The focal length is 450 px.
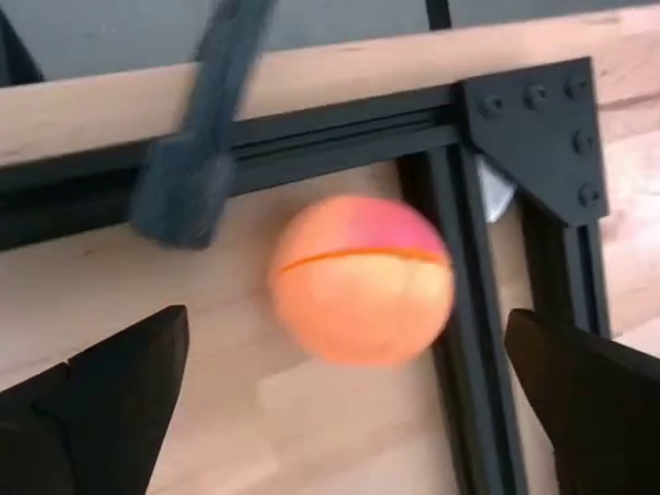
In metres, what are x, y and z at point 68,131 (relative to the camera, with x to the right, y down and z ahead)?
(-0.075, -0.033, 0.123)

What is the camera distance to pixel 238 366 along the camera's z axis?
0.152 metres

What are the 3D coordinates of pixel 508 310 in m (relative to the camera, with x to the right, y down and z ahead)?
(0.075, 0.026, 0.194)

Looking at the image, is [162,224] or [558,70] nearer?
[162,224]

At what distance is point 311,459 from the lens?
0.543 feet

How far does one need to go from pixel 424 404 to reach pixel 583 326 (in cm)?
7.3

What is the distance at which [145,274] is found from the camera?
13.8 cm

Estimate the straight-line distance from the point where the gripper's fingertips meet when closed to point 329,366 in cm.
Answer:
6.2

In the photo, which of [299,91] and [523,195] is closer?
[299,91]

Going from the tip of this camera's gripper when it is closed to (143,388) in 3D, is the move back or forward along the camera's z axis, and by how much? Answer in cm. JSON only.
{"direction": "back", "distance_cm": 3.0}

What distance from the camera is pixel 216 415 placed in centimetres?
15.0

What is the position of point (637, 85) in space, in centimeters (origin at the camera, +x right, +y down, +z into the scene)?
(14.2, -7.5, 21.7)

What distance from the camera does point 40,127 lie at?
0.120 m

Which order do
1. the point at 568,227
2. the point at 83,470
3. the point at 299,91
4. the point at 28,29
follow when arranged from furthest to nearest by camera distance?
the point at 28,29 → the point at 568,227 → the point at 299,91 → the point at 83,470

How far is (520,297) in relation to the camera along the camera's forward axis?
0.642ft

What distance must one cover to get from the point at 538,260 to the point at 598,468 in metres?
0.118

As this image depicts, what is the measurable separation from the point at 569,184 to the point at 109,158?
0.157m

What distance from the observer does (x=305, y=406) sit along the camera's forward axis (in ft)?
0.535

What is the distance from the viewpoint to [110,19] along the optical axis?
0.727 m

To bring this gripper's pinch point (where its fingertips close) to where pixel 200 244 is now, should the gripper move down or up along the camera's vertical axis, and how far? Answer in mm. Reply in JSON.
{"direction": "up", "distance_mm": 20}

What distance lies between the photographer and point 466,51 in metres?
0.177

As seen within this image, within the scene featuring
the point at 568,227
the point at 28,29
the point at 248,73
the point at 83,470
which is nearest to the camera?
the point at 83,470

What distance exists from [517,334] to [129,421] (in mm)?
86

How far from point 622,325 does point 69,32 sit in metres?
0.836

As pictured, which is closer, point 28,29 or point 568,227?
point 568,227

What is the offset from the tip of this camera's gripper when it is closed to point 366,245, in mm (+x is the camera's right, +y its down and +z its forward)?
(6, -20, 6)
